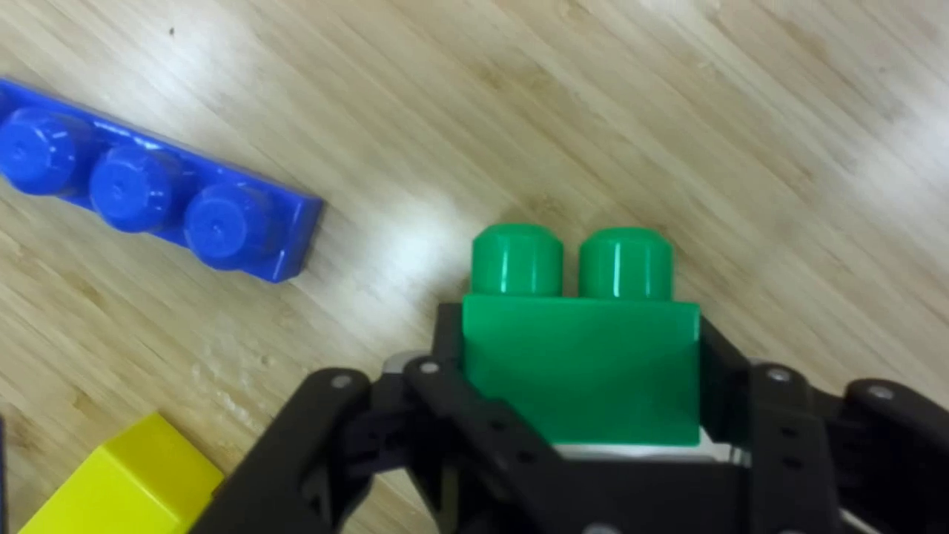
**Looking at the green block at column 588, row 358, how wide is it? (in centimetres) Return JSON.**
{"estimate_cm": 6.3}

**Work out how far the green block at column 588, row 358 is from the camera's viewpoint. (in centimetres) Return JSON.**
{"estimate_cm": 14.0}

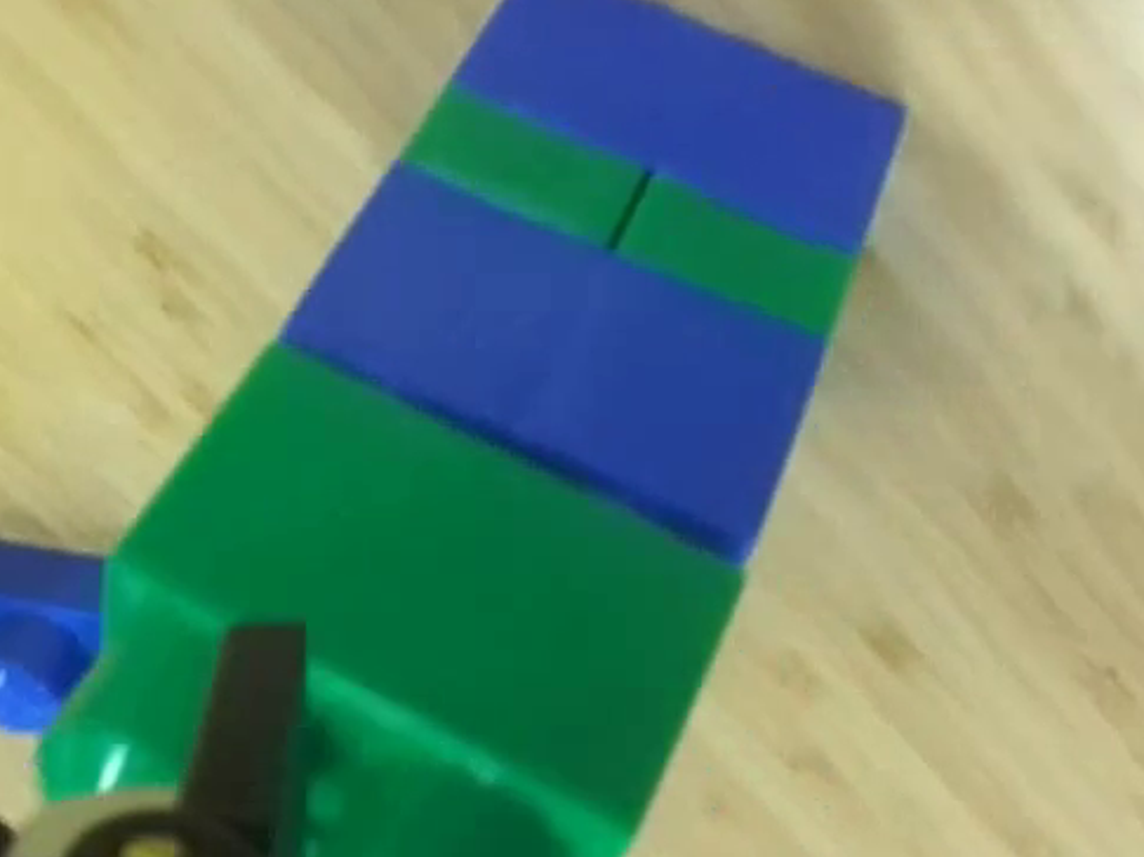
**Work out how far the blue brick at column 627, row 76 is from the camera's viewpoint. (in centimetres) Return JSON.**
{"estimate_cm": 25.9}

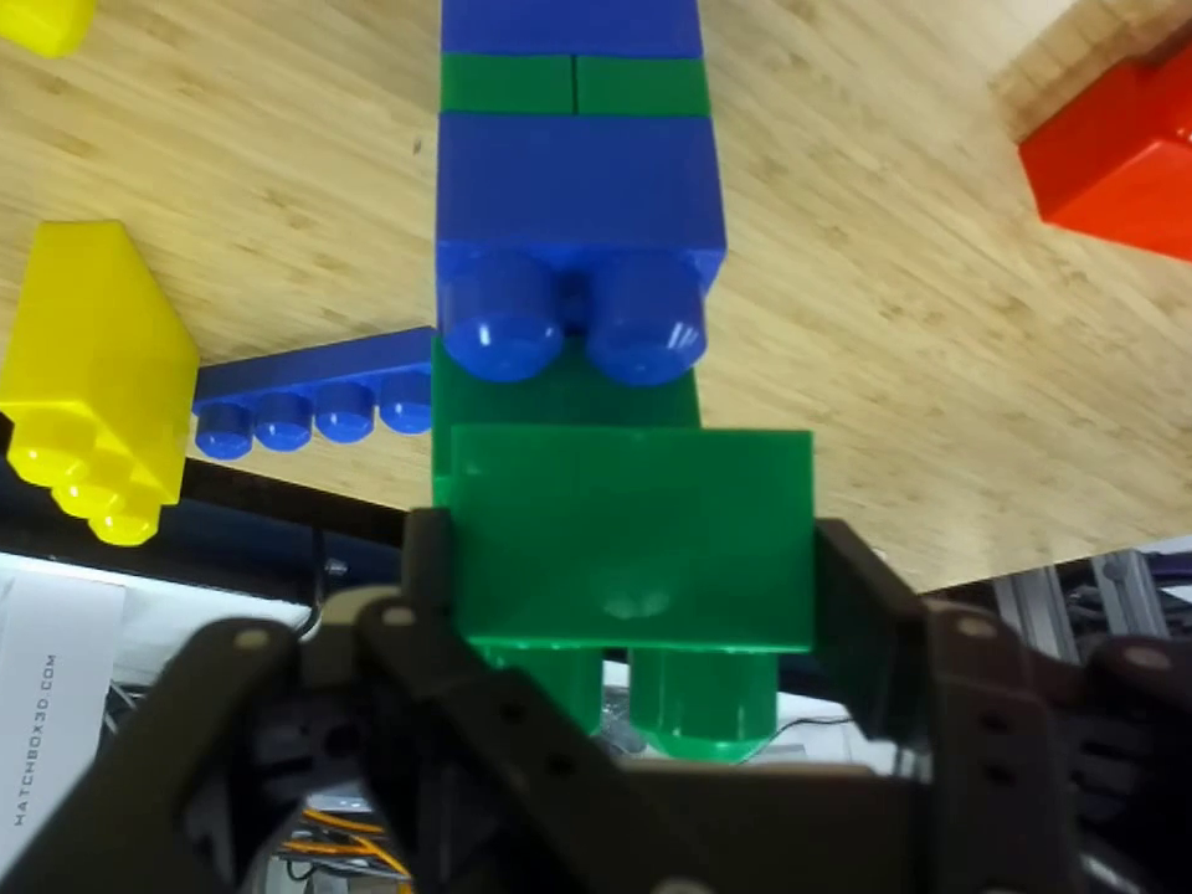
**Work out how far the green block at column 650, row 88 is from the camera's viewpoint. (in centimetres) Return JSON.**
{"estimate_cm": 21.6}

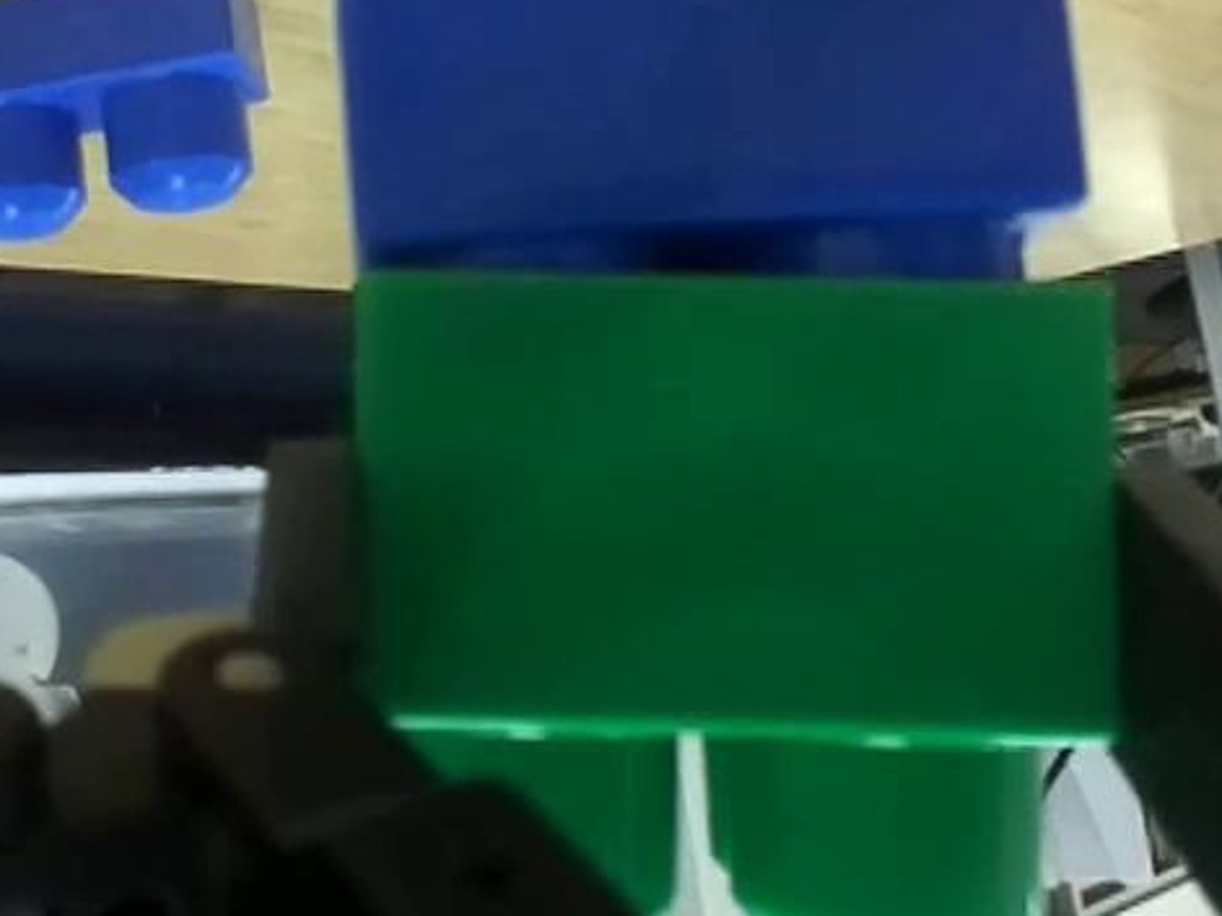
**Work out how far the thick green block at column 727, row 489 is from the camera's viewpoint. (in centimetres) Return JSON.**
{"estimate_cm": 15.0}

